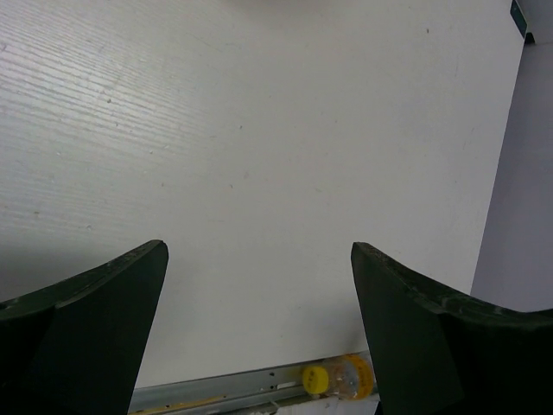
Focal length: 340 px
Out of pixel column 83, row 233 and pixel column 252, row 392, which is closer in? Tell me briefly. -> Pixel column 83, row 233.
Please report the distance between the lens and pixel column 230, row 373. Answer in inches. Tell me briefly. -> Looks like 13.7 inches.
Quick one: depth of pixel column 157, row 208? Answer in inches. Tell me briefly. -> Maybe 10.9 inches.
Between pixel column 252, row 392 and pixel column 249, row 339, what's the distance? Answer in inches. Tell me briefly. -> Estimated: 2.6 inches.
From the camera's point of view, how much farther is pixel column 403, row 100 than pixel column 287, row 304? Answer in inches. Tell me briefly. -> by 3.4 inches
